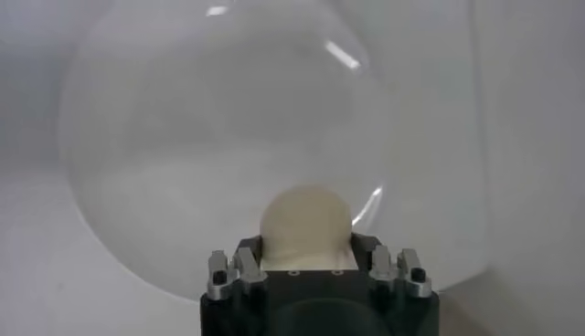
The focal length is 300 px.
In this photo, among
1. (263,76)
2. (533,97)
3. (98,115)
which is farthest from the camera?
(533,97)

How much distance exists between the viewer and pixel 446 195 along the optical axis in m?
0.402

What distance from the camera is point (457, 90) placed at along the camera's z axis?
397 millimetres

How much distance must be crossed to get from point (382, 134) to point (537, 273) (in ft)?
0.932

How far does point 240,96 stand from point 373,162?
17.0cm

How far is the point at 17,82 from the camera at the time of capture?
24.4 cm

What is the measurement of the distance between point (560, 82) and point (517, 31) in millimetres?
82

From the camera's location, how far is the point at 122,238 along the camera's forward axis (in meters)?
0.274

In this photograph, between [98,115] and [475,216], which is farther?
[475,216]

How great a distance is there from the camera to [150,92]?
0.273m

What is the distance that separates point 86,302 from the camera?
10.55 inches

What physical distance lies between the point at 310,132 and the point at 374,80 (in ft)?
0.330

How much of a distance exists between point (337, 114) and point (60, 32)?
10.44 inches

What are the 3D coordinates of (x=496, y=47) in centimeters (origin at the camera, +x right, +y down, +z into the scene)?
(26.3, -16.3, 38.7)

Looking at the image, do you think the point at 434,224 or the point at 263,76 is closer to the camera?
the point at 263,76

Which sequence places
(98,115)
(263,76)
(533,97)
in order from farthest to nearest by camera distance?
(533,97) → (263,76) → (98,115)

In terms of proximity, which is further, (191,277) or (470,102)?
(470,102)

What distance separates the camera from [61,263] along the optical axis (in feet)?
0.854

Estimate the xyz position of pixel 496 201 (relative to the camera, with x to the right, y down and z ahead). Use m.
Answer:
(0.281, 0.039, 0.415)

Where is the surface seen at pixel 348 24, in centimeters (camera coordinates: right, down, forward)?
(6.1, -16.9, 33.9)

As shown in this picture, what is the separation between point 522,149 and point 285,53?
0.333 meters

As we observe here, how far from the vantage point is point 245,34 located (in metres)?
0.296

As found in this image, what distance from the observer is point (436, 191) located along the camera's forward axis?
39.6 cm
